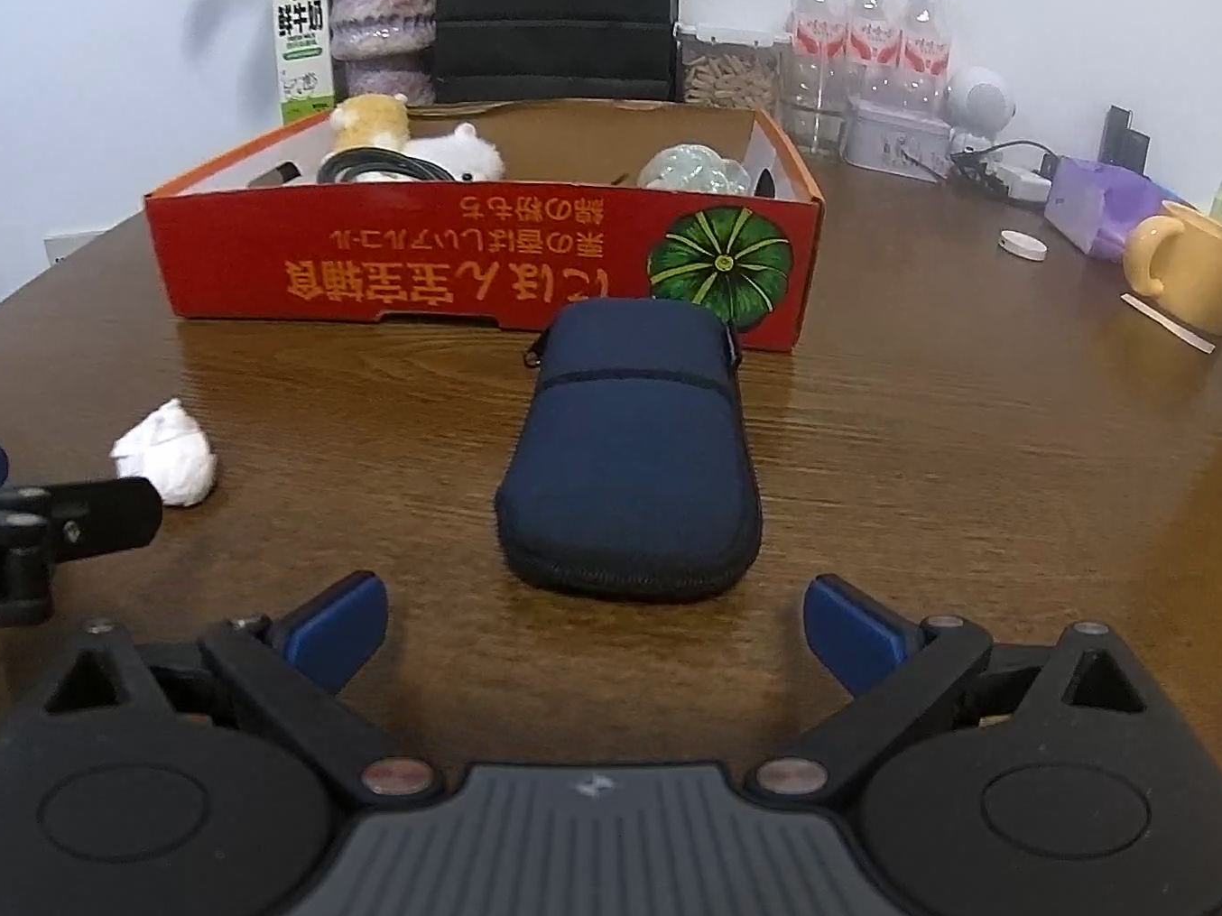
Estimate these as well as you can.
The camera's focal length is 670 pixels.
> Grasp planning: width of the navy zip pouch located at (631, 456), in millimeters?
I'd put it at 69 millimeters.
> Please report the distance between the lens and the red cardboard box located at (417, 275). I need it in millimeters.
I'd say 285 millimeters.
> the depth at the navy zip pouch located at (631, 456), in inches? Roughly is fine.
Close to 7 inches.
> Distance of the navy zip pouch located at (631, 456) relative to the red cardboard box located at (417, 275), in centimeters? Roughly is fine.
That's roughly 15 centimeters.
